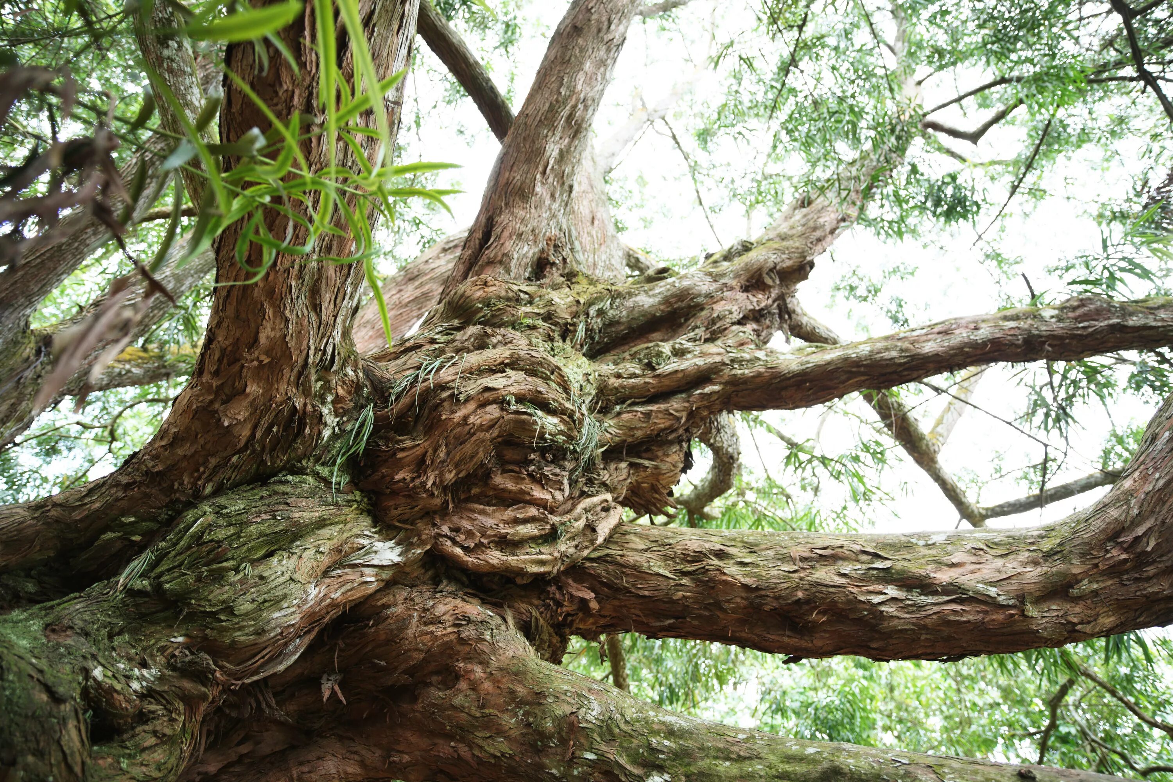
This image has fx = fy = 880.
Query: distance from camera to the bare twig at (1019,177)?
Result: 240.9 centimeters.
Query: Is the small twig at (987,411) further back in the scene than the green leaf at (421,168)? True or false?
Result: True.
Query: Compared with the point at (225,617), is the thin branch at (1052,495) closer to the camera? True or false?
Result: False.
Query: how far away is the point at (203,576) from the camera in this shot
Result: 122.4 centimeters.
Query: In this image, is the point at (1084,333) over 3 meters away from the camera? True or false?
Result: False.
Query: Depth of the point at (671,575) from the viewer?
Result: 158.1 centimeters.
